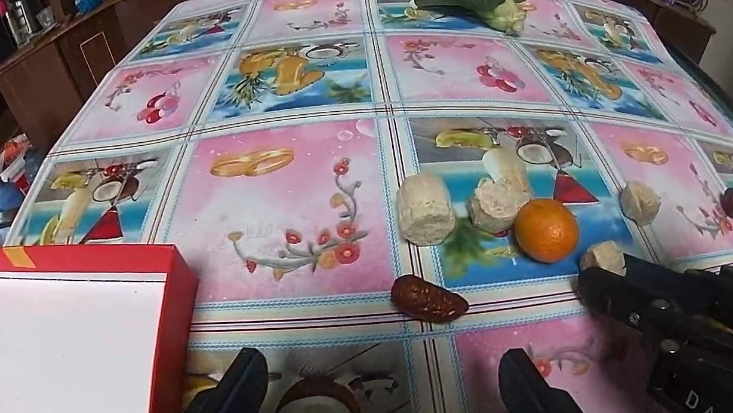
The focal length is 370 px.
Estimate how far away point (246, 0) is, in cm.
37.9
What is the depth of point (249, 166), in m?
0.21
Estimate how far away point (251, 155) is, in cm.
21.2
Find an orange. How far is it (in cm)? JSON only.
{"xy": [545, 226], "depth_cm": 15.3}
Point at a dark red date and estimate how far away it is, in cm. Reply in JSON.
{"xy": [425, 302], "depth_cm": 14.5}
